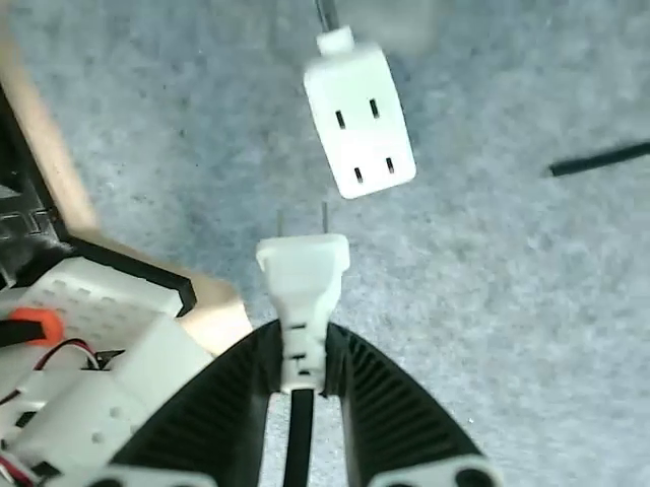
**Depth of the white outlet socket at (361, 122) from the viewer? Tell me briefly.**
Depth: 15.6 cm.

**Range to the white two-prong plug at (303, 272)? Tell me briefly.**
About 12.4 cm from the camera.

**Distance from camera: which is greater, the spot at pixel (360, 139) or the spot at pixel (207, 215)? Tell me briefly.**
the spot at pixel (207, 215)

